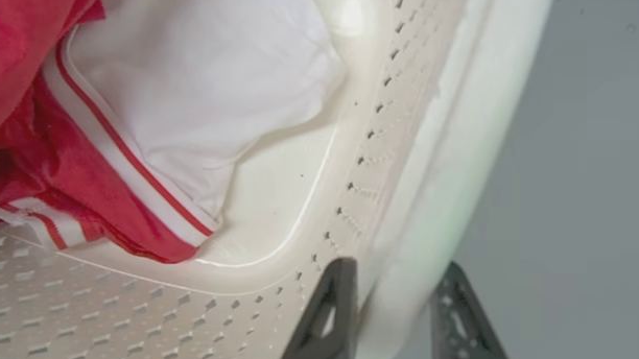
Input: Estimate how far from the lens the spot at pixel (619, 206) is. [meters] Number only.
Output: 0.402
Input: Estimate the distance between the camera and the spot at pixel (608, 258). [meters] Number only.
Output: 0.394
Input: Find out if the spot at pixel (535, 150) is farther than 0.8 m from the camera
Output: No.
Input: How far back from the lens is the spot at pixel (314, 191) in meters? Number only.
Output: 0.267
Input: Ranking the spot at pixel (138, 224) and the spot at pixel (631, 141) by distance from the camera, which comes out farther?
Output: spot at pixel (631, 141)
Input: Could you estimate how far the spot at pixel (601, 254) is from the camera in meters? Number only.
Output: 0.394
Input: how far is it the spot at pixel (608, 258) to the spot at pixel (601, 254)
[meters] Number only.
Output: 0.007
